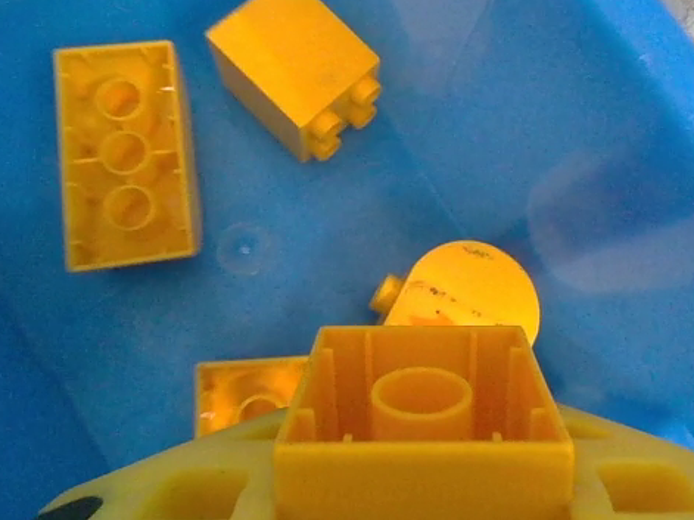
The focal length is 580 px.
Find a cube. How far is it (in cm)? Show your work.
Pixel: (293, 65)
Endpoints: (238, 8), (358, 128)
Size in pixels = sqrt((358 - 238)^2 + (128 - 8)^2) = 170 px
Physical size ≈ 5.0 cm
Depth = focal length * physical size / size in pixels = 580 * 5.0 / 170 = 17.1 cm
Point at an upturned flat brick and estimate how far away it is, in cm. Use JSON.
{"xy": [124, 153], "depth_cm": 16.2}
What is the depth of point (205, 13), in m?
0.20
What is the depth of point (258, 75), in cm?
16.0
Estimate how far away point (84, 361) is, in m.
0.17
